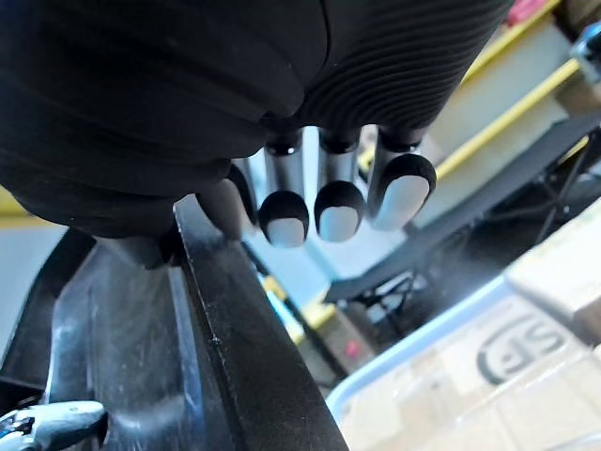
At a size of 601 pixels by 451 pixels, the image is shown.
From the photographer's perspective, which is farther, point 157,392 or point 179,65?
point 157,392

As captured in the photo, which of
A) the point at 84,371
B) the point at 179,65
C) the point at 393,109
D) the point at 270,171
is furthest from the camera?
the point at 84,371

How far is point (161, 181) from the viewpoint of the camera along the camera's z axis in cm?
6.6

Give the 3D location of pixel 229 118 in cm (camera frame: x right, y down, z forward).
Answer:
(-1.4, -2.5, 6.0)

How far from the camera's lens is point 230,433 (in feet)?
0.24

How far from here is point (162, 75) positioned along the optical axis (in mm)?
47

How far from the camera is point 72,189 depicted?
0.205ft

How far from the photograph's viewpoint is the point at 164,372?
134 mm

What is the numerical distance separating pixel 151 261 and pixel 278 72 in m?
0.08

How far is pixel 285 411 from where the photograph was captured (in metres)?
0.08

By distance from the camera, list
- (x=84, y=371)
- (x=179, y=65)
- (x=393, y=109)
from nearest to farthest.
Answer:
(x=179, y=65) < (x=393, y=109) < (x=84, y=371)

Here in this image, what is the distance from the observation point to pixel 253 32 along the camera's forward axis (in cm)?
4.8

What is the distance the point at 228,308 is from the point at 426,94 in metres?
0.09

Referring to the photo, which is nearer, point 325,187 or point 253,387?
point 253,387

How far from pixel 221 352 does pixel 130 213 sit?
0.05 m

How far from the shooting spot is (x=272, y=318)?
10.8 cm

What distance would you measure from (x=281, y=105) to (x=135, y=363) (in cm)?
15.6

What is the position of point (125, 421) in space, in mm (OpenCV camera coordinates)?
(-86, 95, 144)

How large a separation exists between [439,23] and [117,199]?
77 mm

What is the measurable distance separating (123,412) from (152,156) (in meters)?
0.15

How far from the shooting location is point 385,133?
0.10 metres

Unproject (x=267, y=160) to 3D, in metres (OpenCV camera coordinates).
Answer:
(-0.011, -0.032, 0.116)

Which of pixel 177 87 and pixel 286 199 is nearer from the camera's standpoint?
pixel 177 87
